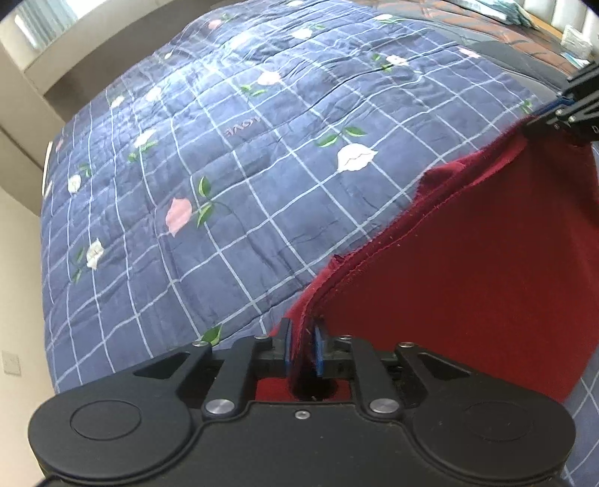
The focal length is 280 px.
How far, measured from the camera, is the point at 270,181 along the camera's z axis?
319 millimetres

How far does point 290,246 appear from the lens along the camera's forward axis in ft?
0.928

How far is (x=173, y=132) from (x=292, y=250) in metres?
0.317

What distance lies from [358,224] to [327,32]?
477mm

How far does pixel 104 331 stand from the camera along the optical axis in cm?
27.7

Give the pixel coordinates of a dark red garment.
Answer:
(467, 270)

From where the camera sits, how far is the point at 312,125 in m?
0.349

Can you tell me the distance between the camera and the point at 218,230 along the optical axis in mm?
302

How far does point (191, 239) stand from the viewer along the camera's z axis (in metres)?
0.304

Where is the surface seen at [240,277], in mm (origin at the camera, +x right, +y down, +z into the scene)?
(-64, 18, 276)

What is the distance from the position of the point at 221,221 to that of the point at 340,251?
138 millimetres

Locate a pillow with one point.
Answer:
[498,7]

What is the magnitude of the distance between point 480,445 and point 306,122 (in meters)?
0.389

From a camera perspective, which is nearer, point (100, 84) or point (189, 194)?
point (189, 194)

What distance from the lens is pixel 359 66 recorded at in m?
0.376

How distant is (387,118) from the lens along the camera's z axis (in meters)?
0.320

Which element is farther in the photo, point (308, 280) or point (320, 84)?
point (320, 84)

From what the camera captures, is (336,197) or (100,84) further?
(100,84)

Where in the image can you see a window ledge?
(56, 56)

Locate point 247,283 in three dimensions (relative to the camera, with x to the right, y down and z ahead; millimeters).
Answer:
(-56, 23, 272)
